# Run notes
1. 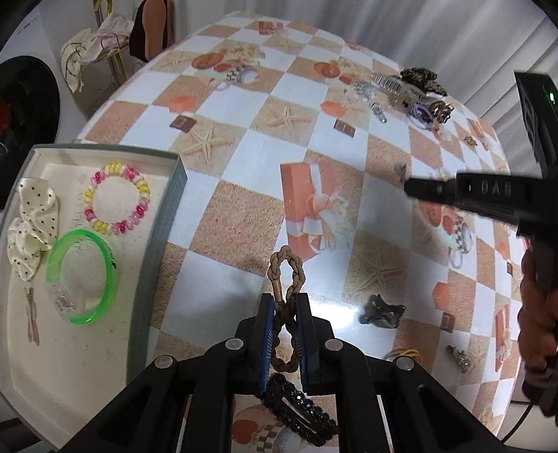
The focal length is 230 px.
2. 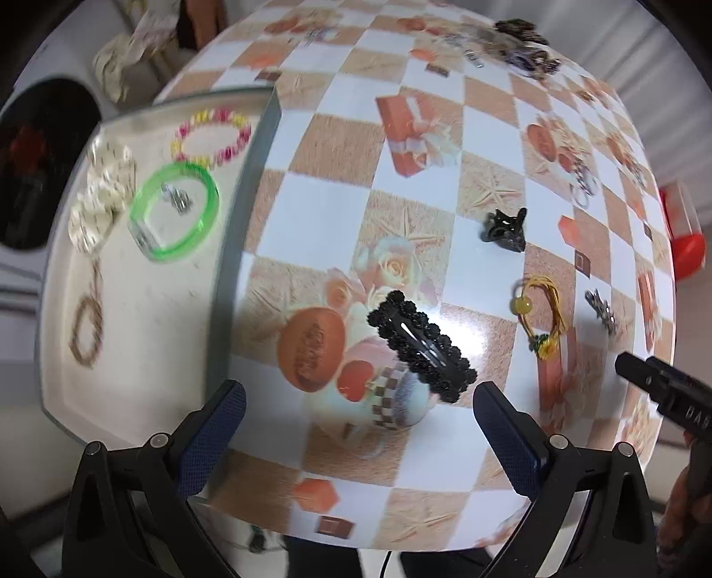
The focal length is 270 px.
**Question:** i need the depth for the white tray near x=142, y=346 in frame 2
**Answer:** 6.0 inches

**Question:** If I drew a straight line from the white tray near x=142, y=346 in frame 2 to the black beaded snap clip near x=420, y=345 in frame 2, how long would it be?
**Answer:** 7.7 inches

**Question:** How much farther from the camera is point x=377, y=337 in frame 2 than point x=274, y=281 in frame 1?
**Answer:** 1.7 inches

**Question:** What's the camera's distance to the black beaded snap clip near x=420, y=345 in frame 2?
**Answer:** 6.5 inches

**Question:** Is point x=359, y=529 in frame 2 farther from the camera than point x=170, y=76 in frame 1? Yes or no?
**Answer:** no

